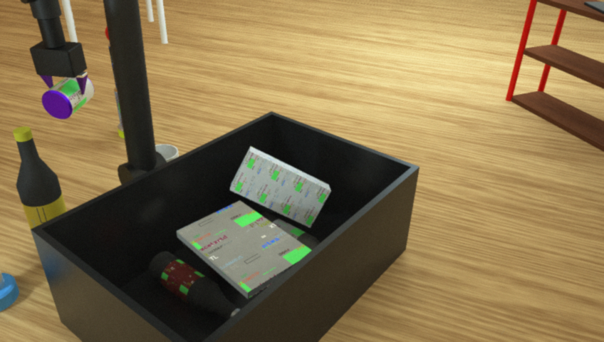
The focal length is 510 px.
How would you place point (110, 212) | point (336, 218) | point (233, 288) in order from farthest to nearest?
point (336, 218)
point (233, 288)
point (110, 212)

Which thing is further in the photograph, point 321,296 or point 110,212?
point 110,212

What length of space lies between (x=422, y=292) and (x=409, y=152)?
58.0cm

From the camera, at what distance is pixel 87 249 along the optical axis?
930 mm

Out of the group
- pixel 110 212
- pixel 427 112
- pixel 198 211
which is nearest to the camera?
pixel 110 212

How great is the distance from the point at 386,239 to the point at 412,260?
5.27 inches

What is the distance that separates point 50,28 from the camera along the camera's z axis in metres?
1.106

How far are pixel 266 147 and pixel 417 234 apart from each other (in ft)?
1.369

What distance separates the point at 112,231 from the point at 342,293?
0.448 meters

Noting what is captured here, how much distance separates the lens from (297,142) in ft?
3.973

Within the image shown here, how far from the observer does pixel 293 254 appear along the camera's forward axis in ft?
2.862

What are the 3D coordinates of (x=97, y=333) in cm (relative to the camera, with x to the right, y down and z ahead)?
(-33.6, 26.8, 83.9)

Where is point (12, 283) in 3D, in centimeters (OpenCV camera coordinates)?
(-56.1, 21.9, 98.8)

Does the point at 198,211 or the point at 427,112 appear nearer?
the point at 198,211

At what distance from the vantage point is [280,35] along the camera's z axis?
2.478 m

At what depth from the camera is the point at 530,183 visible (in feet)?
4.587

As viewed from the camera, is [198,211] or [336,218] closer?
[198,211]

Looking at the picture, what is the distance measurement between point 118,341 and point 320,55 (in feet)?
5.567

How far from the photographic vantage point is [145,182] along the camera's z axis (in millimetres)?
984

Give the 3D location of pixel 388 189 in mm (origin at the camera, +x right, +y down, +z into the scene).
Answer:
(163, 36, 960)

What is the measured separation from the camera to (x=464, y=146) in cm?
156.9

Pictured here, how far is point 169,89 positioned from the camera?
6.215 ft

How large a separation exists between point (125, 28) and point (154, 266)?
1.493ft
